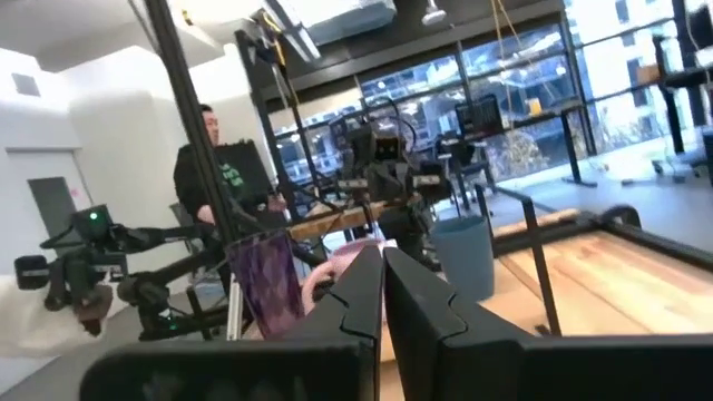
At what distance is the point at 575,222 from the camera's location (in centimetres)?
74.6

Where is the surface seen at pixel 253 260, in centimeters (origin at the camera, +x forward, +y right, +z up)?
(48.4, -13.2, -7.9)

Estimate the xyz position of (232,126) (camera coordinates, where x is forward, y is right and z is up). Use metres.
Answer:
(4.478, -1.488, 0.915)

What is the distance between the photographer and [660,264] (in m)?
0.527

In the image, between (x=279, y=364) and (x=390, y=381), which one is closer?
(x=279, y=364)

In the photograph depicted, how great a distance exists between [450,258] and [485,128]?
134.35 inches

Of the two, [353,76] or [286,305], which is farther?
[353,76]

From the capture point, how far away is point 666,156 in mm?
3590

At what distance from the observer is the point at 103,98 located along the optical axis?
3.801 meters

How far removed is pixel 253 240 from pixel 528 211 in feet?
1.180

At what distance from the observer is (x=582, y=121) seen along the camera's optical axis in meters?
4.074

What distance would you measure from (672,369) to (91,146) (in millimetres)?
4785

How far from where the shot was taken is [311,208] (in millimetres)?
2090

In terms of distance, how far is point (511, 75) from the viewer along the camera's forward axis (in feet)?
13.888

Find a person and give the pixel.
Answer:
(192, 176)

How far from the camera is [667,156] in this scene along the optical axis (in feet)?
11.682

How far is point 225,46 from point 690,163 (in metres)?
4.973
